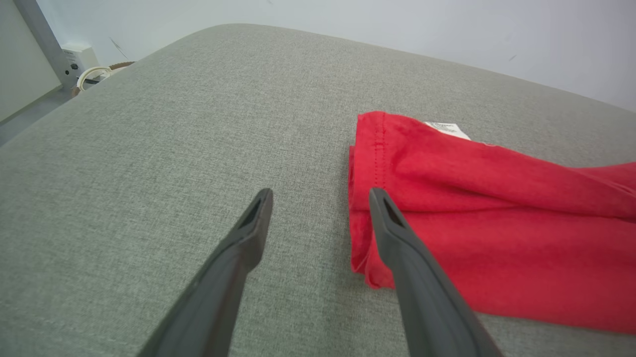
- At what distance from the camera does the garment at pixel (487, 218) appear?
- Depth: 14.3 centimetres.
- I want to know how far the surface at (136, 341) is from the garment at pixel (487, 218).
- Best guess: 20.0 centimetres.
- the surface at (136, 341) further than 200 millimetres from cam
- No
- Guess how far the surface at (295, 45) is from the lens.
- 32.6 centimetres or so.
